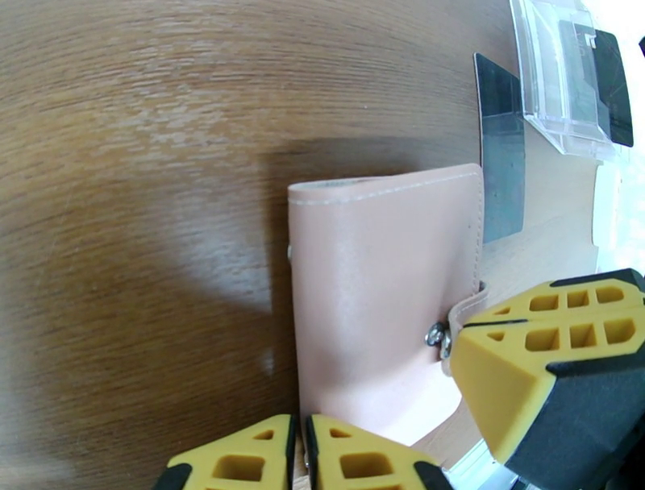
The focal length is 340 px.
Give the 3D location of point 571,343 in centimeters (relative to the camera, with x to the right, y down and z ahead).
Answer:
(7.2, 2.4, 6.6)

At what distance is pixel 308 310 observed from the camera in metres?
0.072

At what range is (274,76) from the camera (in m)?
0.071

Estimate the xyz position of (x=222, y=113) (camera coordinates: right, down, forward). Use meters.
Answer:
(-0.018, -0.030, 0.067)

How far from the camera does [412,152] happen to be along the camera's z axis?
0.098m

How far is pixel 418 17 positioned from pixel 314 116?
2.42 inches

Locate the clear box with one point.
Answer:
[564, 73]

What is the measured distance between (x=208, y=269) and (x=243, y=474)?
48 mm

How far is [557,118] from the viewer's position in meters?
0.133

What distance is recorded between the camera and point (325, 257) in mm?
68

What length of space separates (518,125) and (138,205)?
17.2cm

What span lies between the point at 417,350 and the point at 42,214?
100mm

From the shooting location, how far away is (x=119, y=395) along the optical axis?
6.6 cm

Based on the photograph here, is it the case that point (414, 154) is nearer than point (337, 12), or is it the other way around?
point (337, 12)

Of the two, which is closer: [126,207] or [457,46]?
[126,207]

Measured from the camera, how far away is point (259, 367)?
85 mm

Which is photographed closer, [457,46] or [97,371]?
[97,371]

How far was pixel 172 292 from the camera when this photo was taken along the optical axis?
69 millimetres
